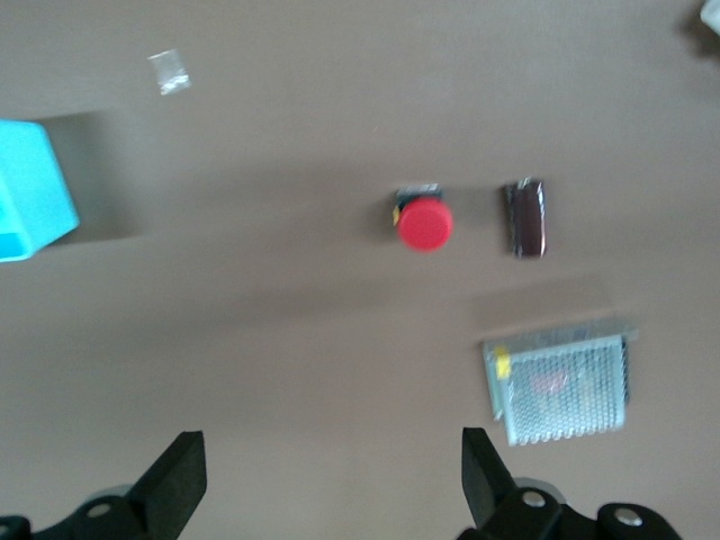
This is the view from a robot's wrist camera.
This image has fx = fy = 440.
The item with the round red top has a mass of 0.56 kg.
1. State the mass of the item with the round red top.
0.56 kg
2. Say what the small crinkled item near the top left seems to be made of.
Clear, shiny plastic film
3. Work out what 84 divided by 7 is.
84 divided by 7 is 12.
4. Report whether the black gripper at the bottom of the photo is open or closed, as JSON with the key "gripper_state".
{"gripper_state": "open"}
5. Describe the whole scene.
Several small objects are spread out on a plain grey-brown surface, including a bright cyan object at the left edge, an item with a round red top, a dark shiny item and a pale blue, bumpy-textured package. Two black gripper fingers reach in from the bottom edge, and a bit of something white shows in the top right corner.
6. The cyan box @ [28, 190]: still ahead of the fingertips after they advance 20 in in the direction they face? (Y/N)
N
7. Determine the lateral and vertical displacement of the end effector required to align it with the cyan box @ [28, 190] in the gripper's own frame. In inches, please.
left 10.3 in, then up 4.5 in
